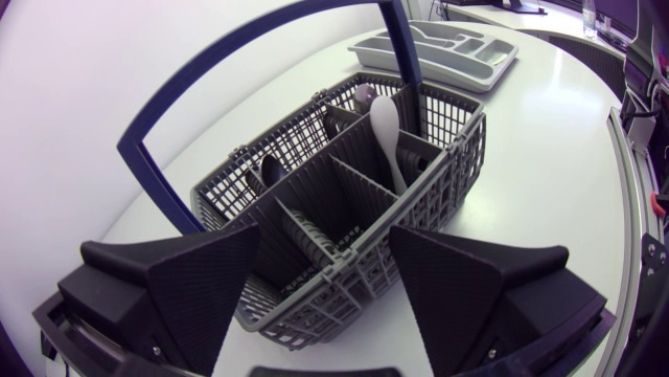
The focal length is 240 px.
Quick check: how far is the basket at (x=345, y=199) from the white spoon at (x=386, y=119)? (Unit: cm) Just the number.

8.0

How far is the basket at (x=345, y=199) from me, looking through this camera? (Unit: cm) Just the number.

21.4

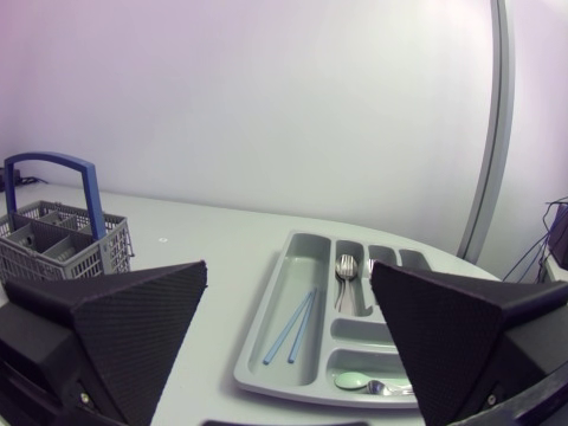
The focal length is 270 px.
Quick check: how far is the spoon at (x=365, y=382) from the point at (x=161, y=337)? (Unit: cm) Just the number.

27.6

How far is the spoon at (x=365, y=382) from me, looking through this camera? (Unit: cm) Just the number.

25.4

